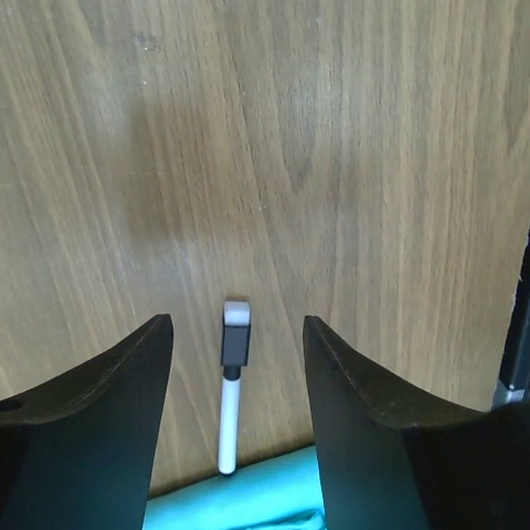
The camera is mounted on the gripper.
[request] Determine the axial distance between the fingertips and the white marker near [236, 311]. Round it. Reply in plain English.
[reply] The forward offset of the white marker near [236, 311] from the gripper's fingertips along the gripper's axis is 3 centimeters.
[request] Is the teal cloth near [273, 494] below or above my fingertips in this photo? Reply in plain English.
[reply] The teal cloth near [273, 494] appears below the fingertips in the photo.
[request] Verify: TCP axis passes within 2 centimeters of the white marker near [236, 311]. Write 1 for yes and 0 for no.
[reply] 0
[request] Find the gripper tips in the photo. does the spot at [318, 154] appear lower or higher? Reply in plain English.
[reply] In the photo, the spot at [318, 154] appears higher than the gripper tips.
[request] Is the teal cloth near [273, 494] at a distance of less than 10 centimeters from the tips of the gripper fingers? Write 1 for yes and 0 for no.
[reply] 0
